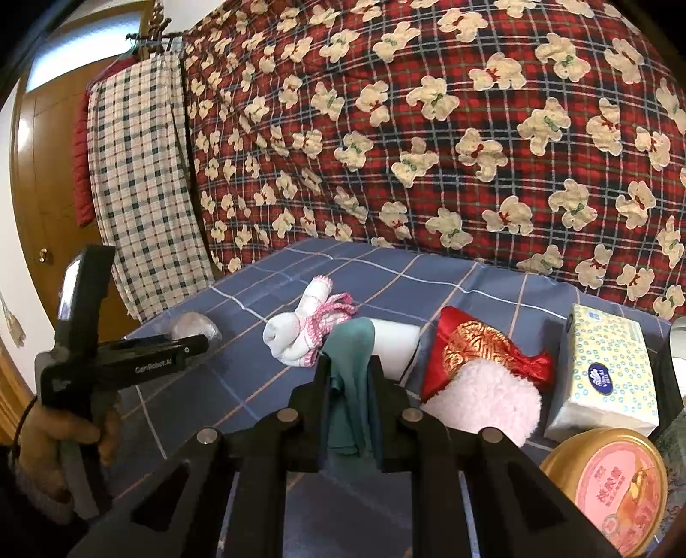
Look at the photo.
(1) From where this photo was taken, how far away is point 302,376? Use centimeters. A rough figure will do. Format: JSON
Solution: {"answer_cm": 23}
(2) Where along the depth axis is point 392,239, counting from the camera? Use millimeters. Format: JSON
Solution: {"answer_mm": 476}
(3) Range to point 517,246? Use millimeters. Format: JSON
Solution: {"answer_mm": 323}
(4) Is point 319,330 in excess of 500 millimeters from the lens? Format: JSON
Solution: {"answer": false}
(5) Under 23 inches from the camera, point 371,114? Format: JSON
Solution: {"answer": true}
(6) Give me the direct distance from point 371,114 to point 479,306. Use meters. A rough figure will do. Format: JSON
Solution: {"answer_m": 0.32}
